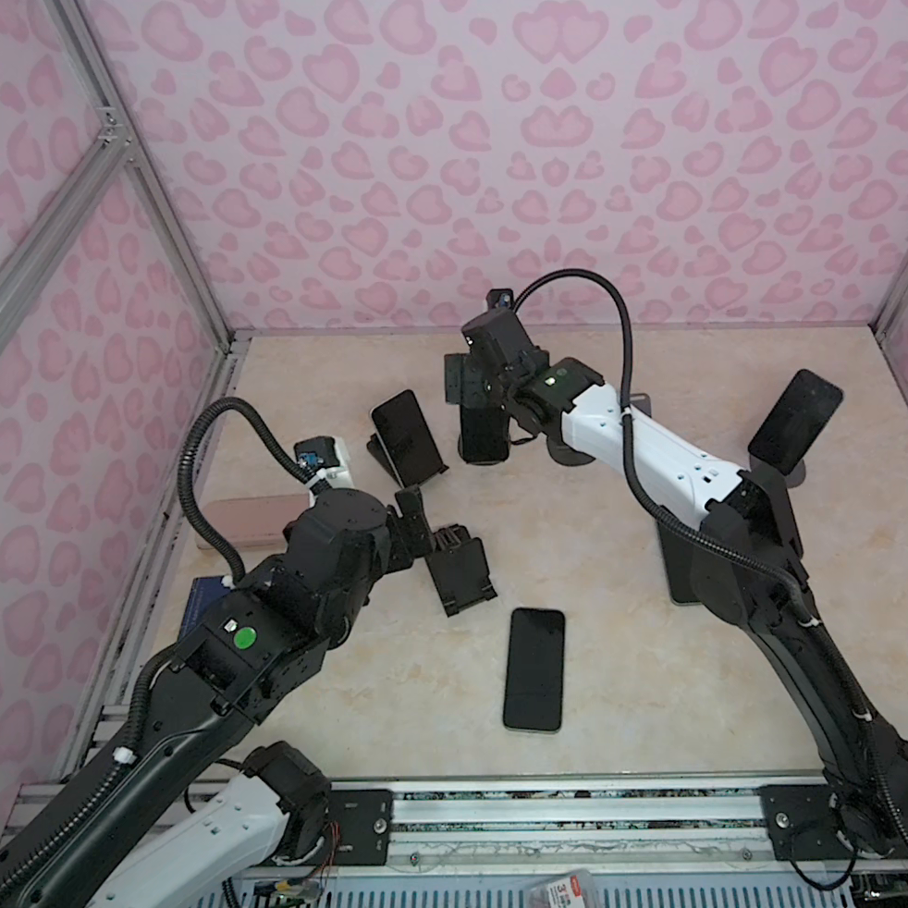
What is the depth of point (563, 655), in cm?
86.3
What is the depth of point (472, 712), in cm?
82.8
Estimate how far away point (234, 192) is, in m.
1.047
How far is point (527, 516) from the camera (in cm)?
99.8
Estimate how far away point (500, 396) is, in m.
0.775
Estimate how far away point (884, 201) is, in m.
1.080
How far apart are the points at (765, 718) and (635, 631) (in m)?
0.178
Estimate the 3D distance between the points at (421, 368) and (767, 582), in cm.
72.8
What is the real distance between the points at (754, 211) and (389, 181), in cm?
56.9
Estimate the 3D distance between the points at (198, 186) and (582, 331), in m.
0.658
